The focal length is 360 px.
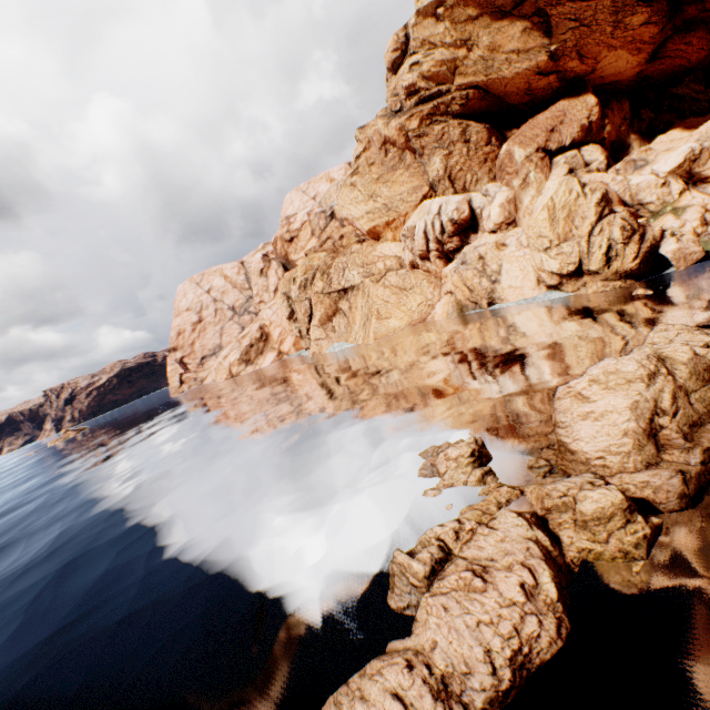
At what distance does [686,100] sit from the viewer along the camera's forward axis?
36.0 meters

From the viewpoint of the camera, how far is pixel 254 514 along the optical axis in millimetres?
14023

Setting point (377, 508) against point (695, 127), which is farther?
point (695, 127)

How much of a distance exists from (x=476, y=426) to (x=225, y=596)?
33.2 ft

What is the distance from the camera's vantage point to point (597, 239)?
24234 millimetres

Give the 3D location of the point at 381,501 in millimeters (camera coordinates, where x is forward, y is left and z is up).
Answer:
(11570, -850, -4791)

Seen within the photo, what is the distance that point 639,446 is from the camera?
25.9 feet

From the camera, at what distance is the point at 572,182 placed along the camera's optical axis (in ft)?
82.5

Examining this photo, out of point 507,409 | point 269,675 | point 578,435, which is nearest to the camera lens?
point 269,675

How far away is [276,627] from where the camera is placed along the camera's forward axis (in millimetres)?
8383

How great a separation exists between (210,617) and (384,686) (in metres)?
6.06

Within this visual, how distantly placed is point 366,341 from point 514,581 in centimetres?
3952

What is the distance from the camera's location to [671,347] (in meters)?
8.69

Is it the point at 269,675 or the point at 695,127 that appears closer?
the point at 269,675

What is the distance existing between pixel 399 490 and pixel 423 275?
4041 cm

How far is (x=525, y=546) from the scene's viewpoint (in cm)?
707

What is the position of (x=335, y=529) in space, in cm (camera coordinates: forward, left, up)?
(1106, 60, -544)

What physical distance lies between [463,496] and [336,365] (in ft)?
95.2

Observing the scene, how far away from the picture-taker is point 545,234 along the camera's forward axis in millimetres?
27375

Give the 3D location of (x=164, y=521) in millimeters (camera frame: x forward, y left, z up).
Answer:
(16750, 8977, -7878)

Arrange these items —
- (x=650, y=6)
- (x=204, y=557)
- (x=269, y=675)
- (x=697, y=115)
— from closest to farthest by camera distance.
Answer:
1. (x=269, y=675)
2. (x=204, y=557)
3. (x=650, y=6)
4. (x=697, y=115)

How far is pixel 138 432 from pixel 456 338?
44.8m

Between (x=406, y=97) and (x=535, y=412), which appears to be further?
(x=406, y=97)
